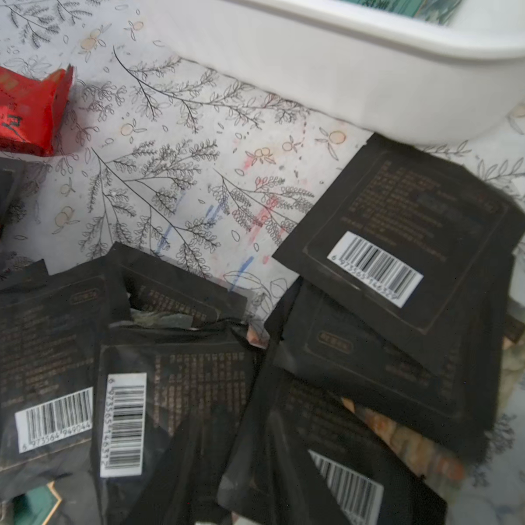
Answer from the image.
The real-world width of the white barcode label located at x=123, y=434 is close to 0.018 m.
The camera sees the white barcode label located at x=123, y=434 at a depth of 0.128 m.
The barcode tea bag located at x=406, y=239 is at a depth of 0.129 m.
